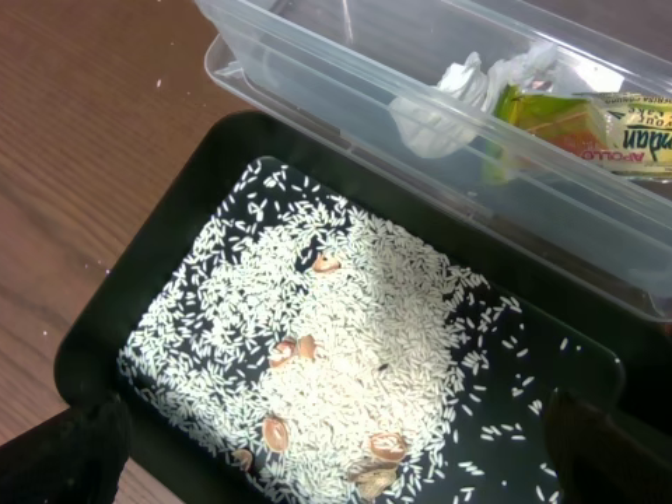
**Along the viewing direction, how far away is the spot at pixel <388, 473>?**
The spot at pixel <388, 473> sits about 23.8 centimeters away.

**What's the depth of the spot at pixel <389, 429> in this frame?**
Its depth is about 24.3 centimeters.

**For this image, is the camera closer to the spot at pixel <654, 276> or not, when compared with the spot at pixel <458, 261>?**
Yes

